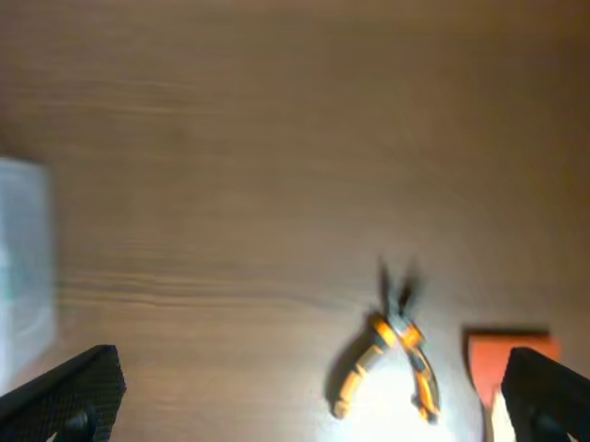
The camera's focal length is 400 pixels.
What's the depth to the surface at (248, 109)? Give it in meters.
0.365 m

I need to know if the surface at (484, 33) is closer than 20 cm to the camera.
No

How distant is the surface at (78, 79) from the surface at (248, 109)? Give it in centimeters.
15.0 cm

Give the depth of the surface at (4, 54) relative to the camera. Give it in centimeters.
34.7 cm

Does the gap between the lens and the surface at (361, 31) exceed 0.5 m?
No

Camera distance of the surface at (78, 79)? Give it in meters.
0.353 m

